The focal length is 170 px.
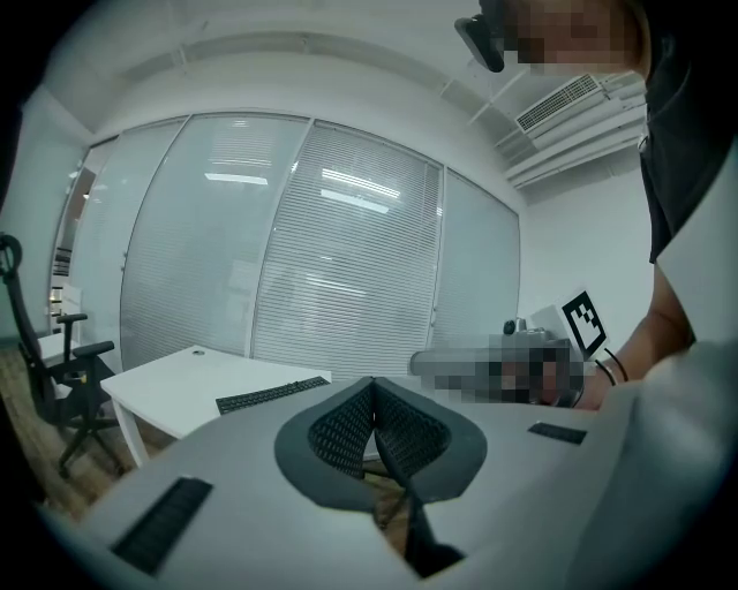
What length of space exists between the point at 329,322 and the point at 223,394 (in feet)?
1.923

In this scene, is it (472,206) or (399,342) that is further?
(472,206)

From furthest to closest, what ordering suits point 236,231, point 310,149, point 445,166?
point 445,166, point 310,149, point 236,231

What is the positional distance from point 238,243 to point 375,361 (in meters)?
1.012

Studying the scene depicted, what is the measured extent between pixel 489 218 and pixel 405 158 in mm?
866

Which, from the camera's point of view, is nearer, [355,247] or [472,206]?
[355,247]

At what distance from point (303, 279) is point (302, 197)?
0.471 m

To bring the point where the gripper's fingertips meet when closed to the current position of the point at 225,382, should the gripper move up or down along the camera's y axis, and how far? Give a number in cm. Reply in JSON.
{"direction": "down", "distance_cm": 28.6}

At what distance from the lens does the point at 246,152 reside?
0.758m

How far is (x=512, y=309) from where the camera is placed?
4.415 feet

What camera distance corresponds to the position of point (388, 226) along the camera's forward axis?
39.78 inches

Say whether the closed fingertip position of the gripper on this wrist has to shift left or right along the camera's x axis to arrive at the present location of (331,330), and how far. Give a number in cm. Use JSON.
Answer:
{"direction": "left", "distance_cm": 22.2}

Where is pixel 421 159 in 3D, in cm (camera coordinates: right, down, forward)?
(37.9, -102.6, 108.8)

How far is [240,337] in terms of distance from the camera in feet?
2.574

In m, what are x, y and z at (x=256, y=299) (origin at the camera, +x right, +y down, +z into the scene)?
(-0.593, 0.018, 0.809)

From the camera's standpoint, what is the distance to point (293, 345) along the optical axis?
0.864 metres

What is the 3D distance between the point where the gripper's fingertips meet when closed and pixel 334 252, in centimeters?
88.9

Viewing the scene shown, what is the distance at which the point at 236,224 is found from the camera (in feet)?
2.527

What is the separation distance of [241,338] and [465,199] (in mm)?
1788

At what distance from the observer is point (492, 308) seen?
1.260 meters

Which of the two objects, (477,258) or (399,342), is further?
(477,258)

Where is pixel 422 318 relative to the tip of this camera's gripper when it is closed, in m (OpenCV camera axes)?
(0.319, 0.093, 0.964)

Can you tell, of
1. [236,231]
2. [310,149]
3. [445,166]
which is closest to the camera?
[236,231]

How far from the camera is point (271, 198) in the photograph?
0.821m

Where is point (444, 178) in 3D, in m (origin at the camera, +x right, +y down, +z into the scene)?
(0.561, -0.901, 1.126)

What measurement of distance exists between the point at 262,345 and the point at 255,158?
1107 millimetres

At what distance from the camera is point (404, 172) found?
104.7 centimetres
